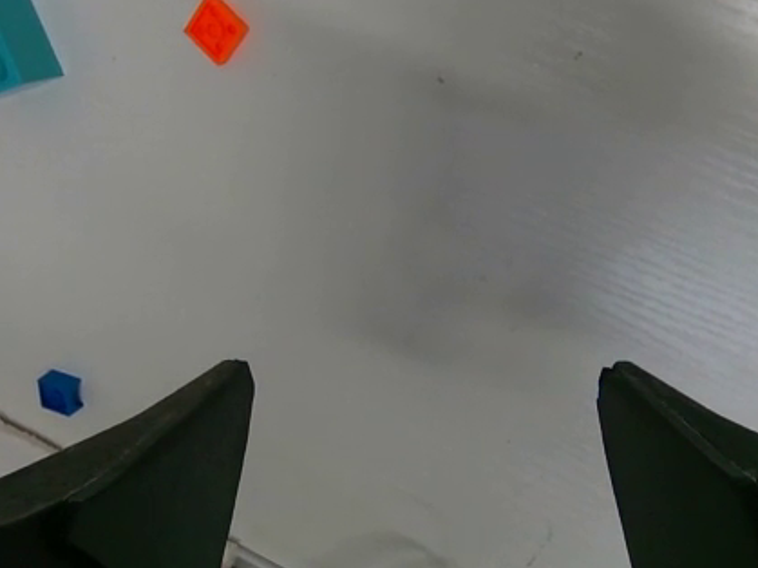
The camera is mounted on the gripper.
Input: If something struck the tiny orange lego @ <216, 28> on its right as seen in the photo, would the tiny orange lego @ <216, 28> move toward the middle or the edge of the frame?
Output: the edge
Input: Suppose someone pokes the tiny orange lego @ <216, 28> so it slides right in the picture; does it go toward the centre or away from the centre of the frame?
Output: toward the centre
